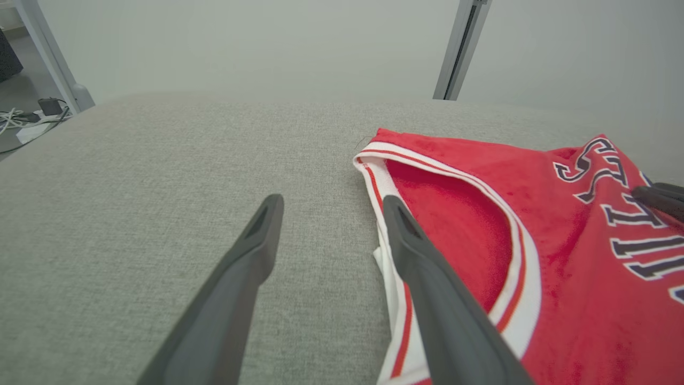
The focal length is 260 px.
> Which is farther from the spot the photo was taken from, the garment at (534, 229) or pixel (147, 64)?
The farther one is pixel (147, 64).
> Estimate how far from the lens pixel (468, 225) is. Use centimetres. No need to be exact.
The depth is 17 centimetres.
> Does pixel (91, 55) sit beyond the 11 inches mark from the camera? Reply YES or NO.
YES
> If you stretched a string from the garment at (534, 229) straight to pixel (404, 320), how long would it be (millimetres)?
99 millimetres
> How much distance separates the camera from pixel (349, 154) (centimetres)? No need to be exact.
25 centimetres.
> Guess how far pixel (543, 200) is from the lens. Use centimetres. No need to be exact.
Maybe 17 centimetres.
